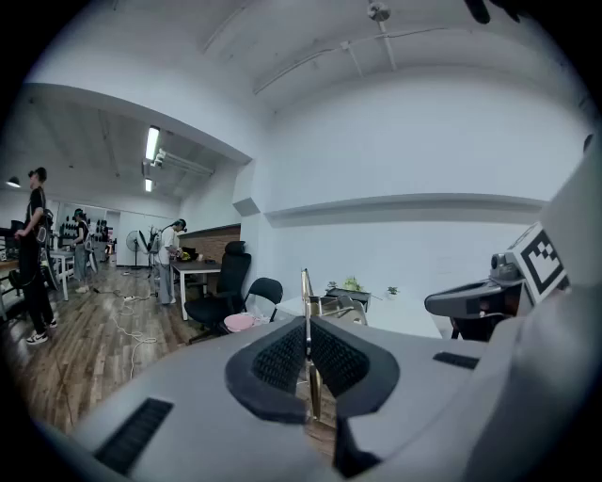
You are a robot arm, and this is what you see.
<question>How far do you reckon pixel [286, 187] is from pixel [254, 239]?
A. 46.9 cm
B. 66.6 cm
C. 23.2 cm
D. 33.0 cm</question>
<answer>B. 66.6 cm</answer>
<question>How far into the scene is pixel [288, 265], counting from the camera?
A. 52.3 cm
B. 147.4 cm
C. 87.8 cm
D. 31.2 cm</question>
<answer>B. 147.4 cm</answer>
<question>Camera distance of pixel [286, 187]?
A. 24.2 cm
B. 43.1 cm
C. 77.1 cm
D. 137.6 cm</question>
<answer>D. 137.6 cm</answer>
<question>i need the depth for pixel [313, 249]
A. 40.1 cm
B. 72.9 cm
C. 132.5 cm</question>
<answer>C. 132.5 cm</answer>
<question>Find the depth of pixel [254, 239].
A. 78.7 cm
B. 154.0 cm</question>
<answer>B. 154.0 cm</answer>
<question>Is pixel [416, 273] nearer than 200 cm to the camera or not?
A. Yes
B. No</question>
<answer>A. Yes</answer>
